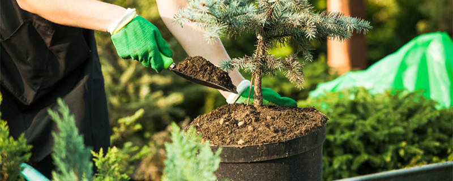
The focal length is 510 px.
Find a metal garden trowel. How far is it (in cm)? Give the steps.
Location: (191, 78)
Edges: (160, 54), (236, 92)
Apparent size = sqrt((236 - 160)^2 + (92 - 54)^2) = 85 px
True size: about 21.3 cm
Distance = focal length * true size / apparent size = 510 * 21.3 / 85 = 127.8 cm
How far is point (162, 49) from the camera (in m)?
1.281
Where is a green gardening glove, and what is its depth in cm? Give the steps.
Location: (266, 97)
Edges: (230, 95), (296, 102)
Apparent size = sqrt((296 - 230)^2 + (102 - 95)^2) = 66 px
True size: about 17.6 cm
Distance = focal length * true size / apparent size = 510 * 17.6 / 66 = 136.0 cm
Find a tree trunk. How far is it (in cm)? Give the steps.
Location: (259, 72)
Edges: (256, 106), (260, 34)
Apparent size = sqrt((260 - 256)^2 + (106 - 34)^2) = 72 px
True size: about 17.7 cm
Distance = focal length * true size / apparent size = 510 * 17.7 / 72 = 125.4 cm
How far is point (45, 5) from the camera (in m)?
1.264
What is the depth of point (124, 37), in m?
1.249
